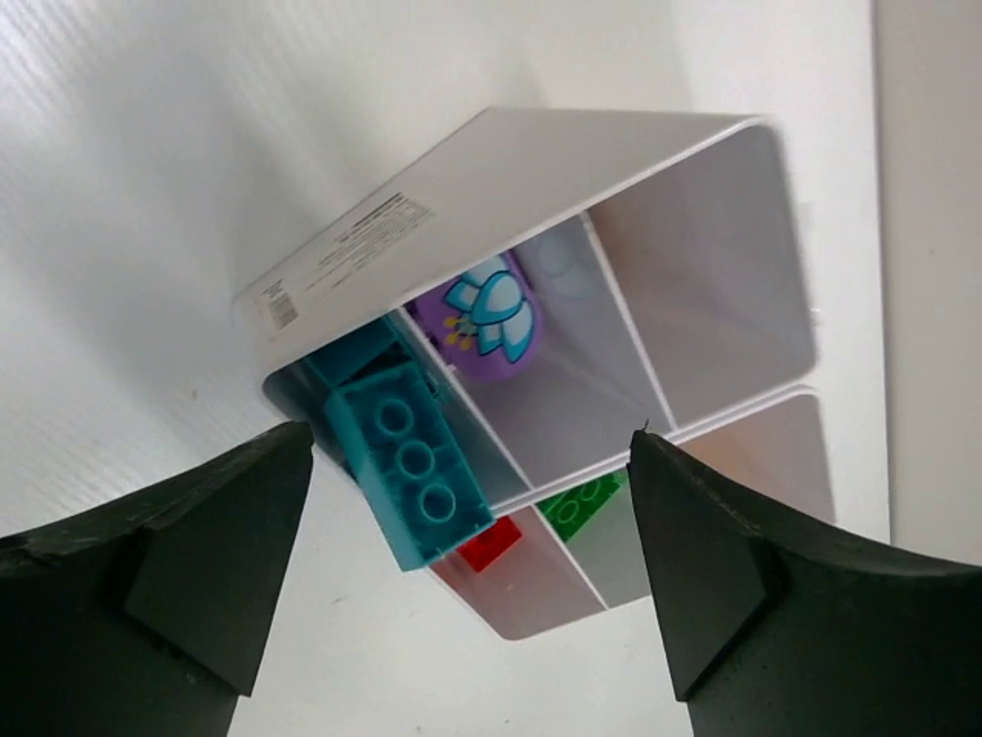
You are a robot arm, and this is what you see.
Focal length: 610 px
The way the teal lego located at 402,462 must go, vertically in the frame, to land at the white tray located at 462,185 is up.
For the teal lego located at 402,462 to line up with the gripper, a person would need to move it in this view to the right.
